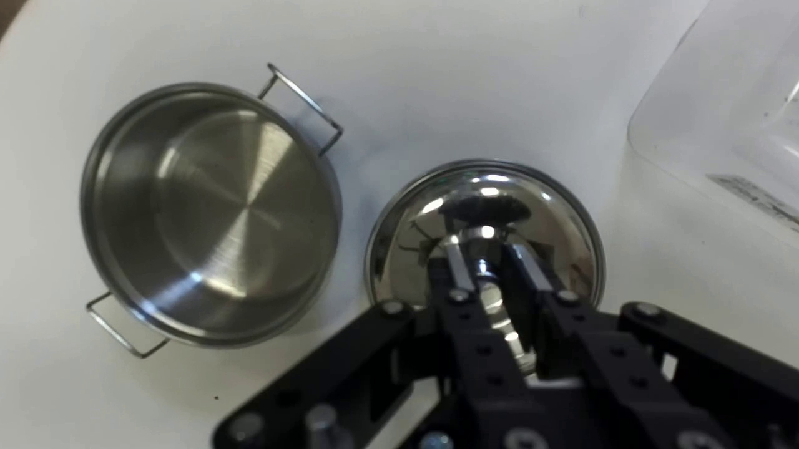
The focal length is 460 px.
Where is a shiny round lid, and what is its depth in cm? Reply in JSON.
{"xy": [492, 200], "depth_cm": 17.7}
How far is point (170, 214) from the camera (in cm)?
20.0
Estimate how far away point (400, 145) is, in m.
0.193
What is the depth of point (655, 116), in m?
0.175
